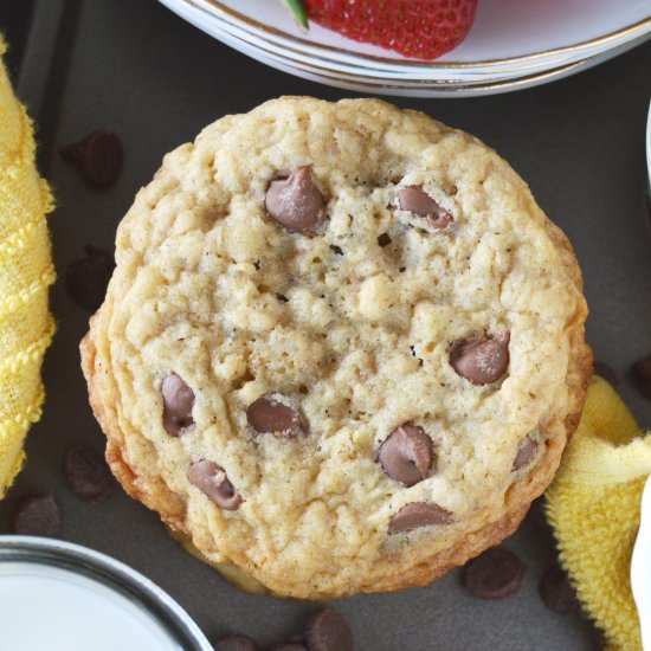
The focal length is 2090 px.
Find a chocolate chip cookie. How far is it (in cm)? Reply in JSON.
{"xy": [337, 346], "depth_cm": 35.2}
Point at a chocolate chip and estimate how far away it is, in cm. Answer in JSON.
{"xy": [89, 277], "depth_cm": 37.9}
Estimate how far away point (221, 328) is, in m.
0.350
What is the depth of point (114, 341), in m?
0.347
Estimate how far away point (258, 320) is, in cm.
34.7
